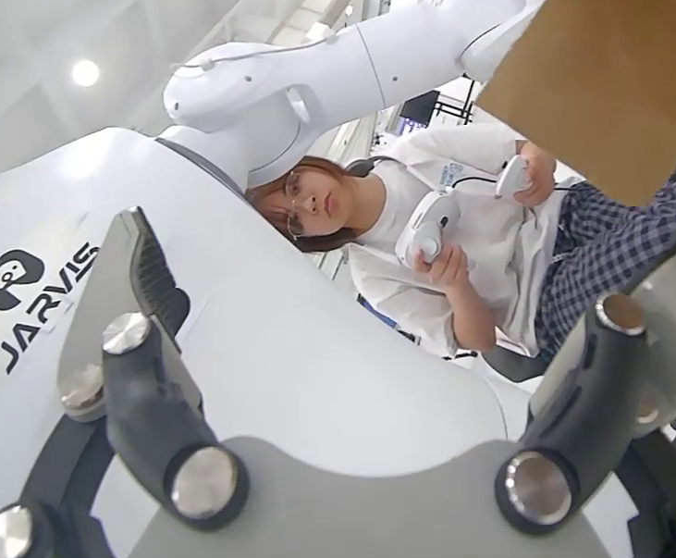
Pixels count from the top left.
Input: From this vantage point, how far off is point (x=638, y=329), in metres?
Output: I'd estimate 0.071 meters.
Input: What's nearer the camera in this picture, point (x=407, y=379) or point (x=29, y=437)?
Output: Point (x=29, y=437) is closer.
Input: State how much farther from the camera point (x=16, y=132) is than point (x=316, y=425). Give it in metres.
Output: Roughly 3.390 meters.
Input: What depth would a depth sensor at the camera report for point (x=33, y=21), in metres?
Output: 3.410 meters, roughly.
Input: Point (x=43, y=250) — depth, in metres?
Output: It's about 0.263 meters away.
Input: Now find how far point (x=638, y=329) is from point (x=29, y=437). Give it in metres.
Output: Best guess: 0.269 meters.
